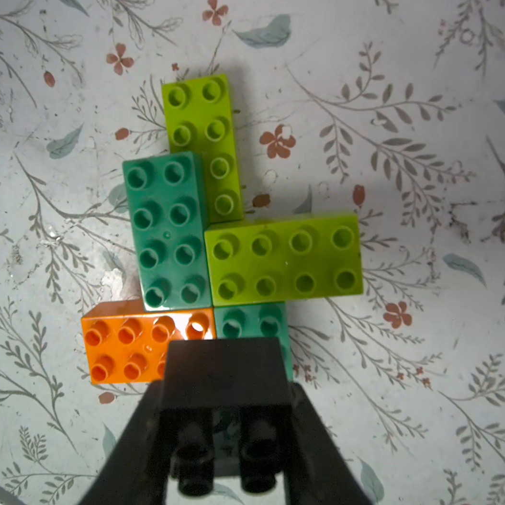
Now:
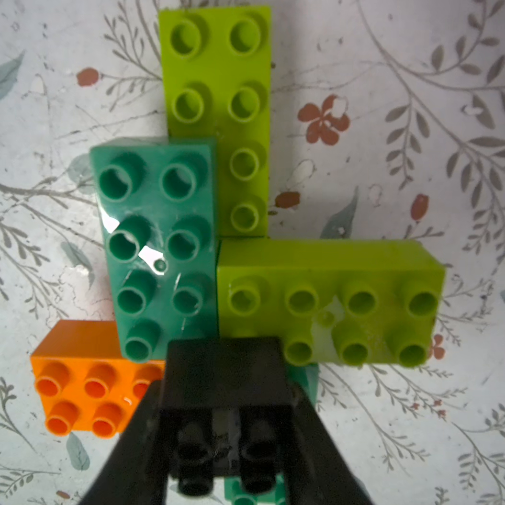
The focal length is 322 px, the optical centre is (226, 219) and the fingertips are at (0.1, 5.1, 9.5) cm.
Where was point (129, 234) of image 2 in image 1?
[145, 211]
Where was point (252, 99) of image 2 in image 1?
[219, 126]
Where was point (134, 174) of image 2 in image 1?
[147, 173]
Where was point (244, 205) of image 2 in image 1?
[222, 195]
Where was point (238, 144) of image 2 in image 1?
[214, 155]
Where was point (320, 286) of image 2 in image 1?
[272, 235]
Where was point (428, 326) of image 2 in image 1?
[354, 258]
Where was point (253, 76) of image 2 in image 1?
[219, 113]
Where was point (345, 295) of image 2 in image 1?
[289, 239]
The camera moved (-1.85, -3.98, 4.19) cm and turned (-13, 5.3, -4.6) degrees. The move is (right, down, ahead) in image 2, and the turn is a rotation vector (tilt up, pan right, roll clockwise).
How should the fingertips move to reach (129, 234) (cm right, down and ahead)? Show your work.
Match in image 1: (145, 211)
Lens distortion: small
Without the rotation = (145, 211) rotated by (13, -5.3, 4.6) degrees = (113, 127)
Disparity in y = 127 - 234 = -107 px
Pixels from centre = 127 - 219 = -92 px
Depth = (focal length · move down - pixels from centre · move ahead) / disparity = (322 · (-3.98) - (-92) · 4.19) / (-107) = (-1281.56 - (-385.48)) / (-107) = -896.08 / (-107) = 8.4 cm
Right of the camera = (x - centre x) · depth / focal length = (129 - 226) · 8.4 / 322 = -2.5 cm
Down from the camera = (y - centre y) · depth / focal length = (234 - 219) · 8.4 / 322 = 0.4 cm
From the fingertips = (right, down, depth) - fingertips = (-2.5, 0.4, 8.4) - (0.1, 5.1, 9.5) = (-2.6, -4.7, -1.1) cm
Between the fingers? no
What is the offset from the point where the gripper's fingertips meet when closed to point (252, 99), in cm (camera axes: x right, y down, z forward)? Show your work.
Match in image 1: (219, 126)
Lens distortion: small
Without the rotation = (219, 126) rotated by (13, -5.3, 4.6) degrees = (198, 37)
Disparity in y = 37 - 99 = -62 px
Pixels from centre = 37 - 219 = -182 px
Depth = (focal length · move down - pixels from centre · move ahead) / disparity = (322 · (-3.98) - (-182) · 4.19) / (-62) = (-1281.56 - (-762.58)) / (-62) = -518.98 / (-62) = 8.4 cm
Right of the camera ≈ 0.7 cm
Down from the camera ≈ -2.9 cm
From the fingertips = (right, down, depth) - fingertips = (0.7, -2.9, 8.4) - (0.1, 5.1, 9.5) = (0.6, -8.0, -1.1) cm
Between the fingers? no
